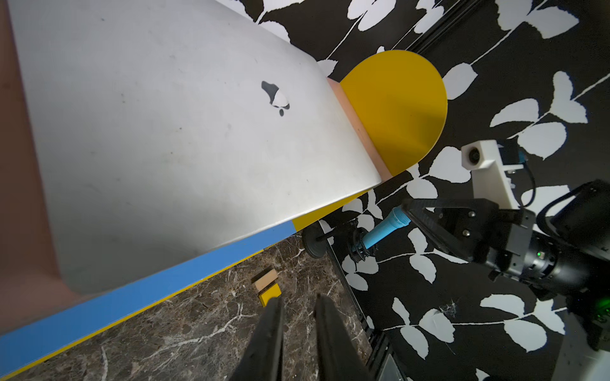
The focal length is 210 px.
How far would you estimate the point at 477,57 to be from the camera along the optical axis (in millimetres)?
561

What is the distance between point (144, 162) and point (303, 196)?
10.2 centimetres

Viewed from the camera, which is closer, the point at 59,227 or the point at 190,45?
the point at 59,227

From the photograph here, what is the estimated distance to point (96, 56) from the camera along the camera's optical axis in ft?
0.348

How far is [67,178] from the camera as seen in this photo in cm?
7.8

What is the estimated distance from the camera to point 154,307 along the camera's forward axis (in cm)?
40.2

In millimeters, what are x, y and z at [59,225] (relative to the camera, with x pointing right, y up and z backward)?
(-81, -13, -72)

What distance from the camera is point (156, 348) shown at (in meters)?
0.379

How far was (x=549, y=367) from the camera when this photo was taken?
54.5 cm

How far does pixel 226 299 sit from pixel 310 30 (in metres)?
0.567

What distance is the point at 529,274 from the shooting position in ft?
0.762

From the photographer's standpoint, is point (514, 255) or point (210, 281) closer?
point (514, 255)

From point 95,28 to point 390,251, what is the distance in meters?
0.831

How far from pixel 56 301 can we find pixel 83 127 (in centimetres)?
6.2

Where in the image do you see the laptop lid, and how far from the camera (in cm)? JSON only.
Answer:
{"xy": [165, 131], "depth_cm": 11.2}

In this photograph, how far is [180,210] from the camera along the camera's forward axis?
10.0 cm

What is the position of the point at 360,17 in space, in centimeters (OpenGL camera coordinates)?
(12.9, 32.9, -44.9)

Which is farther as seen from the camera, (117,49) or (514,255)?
(514,255)
